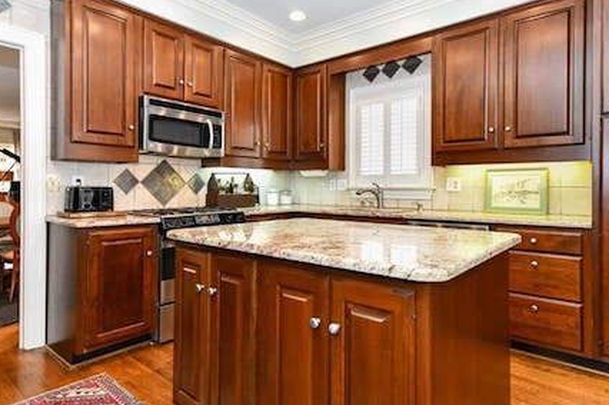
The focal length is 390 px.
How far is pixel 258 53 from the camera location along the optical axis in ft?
12.5

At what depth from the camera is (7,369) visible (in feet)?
7.90

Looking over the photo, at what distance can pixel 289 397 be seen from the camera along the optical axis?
131 cm

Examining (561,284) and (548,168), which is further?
(548,168)

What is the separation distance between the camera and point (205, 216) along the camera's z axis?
2.98 meters

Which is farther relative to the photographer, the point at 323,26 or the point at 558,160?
the point at 323,26

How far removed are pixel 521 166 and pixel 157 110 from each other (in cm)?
285

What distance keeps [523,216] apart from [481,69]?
1150mm

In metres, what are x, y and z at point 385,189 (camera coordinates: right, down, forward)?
(0.81, -0.14, 3.86)

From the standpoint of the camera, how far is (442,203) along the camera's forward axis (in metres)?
3.48

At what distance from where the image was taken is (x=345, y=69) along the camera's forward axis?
379cm

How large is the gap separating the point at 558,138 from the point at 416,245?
1878mm

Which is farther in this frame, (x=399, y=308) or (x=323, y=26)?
(x=323, y=26)

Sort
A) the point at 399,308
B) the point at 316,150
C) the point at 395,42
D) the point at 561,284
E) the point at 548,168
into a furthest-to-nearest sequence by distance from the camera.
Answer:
the point at 316,150 → the point at 395,42 → the point at 548,168 → the point at 561,284 → the point at 399,308

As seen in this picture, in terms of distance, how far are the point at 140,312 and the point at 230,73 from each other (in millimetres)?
2184

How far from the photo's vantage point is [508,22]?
274 cm

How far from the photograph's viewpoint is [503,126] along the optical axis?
9.16 feet

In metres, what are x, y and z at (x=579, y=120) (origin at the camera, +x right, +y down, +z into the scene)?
(1.80, -0.54, 2.48)

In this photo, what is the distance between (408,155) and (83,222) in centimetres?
274

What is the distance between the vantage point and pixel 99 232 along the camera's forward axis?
95.8 inches

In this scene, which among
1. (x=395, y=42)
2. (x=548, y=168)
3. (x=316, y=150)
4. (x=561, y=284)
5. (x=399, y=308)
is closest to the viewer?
(x=399, y=308)

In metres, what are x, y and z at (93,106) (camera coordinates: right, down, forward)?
(-1.45, -0.67, 2.66)

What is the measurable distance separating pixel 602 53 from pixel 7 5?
12.4ft
